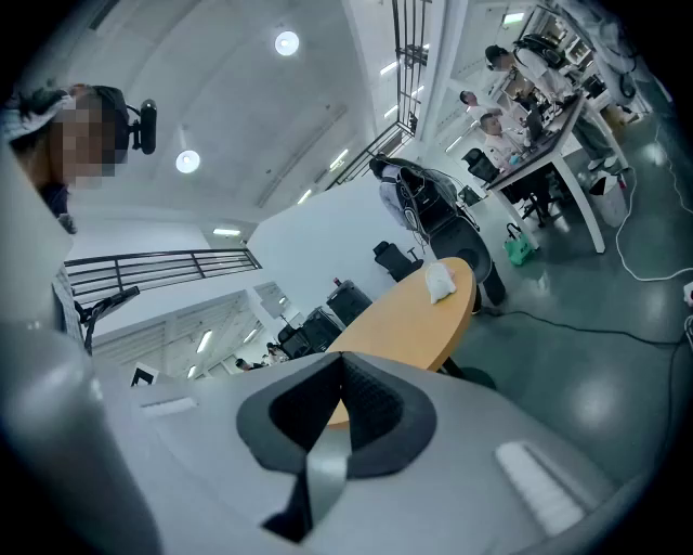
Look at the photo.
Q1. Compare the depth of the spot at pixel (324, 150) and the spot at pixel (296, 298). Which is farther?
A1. the spot at pixel (324, 150)

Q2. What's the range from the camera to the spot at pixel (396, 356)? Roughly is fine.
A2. 38 cm

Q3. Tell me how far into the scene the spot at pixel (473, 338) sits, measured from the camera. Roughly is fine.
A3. 96 cm

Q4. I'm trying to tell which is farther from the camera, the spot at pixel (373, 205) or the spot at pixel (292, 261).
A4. the spot at pixel (292, 261)

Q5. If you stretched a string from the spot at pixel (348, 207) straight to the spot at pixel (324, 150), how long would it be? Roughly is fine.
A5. 396 cm

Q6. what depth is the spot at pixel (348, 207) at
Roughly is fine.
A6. 276 cm

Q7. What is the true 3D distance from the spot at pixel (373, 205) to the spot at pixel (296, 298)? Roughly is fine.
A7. 238 cm

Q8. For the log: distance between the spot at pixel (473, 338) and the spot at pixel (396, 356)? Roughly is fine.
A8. 100 cm

